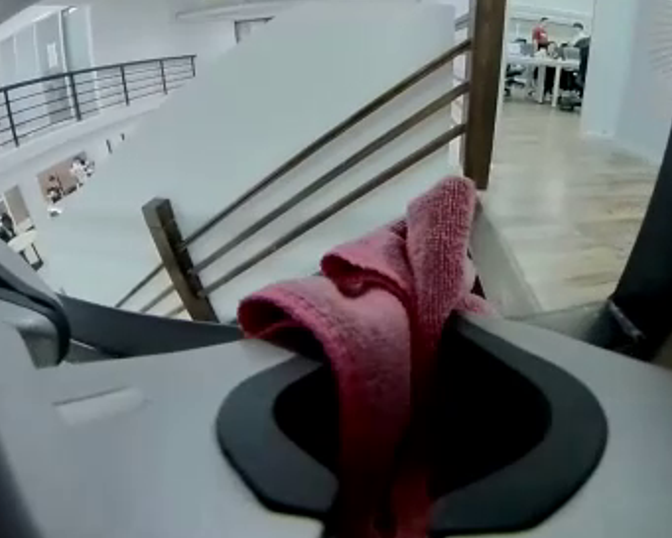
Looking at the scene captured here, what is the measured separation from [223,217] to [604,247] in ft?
6.035

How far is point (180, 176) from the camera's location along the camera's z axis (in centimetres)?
165.1

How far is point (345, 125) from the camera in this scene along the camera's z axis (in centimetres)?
122.6

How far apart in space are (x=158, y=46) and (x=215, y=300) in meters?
6.083

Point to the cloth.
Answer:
(389, 308)

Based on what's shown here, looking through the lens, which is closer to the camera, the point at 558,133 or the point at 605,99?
the point at 605,99

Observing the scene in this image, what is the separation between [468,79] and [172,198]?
1.766 m

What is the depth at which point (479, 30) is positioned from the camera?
2.611ft

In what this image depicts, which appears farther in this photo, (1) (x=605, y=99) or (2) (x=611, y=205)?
(1) (x=605, y=99)

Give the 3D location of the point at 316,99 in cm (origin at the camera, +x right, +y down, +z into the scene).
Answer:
(-12.3, -74.3, 121.3)

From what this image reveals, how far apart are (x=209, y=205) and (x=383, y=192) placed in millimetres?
1006

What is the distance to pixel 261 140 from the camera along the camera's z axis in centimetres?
140.2

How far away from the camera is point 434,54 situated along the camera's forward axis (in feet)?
3.180

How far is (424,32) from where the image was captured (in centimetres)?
92.4

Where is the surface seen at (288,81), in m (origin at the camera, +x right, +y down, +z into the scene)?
(-0.258, -0.816, 1.193)

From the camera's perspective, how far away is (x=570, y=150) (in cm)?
156.6

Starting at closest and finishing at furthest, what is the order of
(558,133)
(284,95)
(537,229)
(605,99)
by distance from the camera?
(537,229), (284,95), (605,99), (558,133)

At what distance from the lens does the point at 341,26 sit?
991 mm
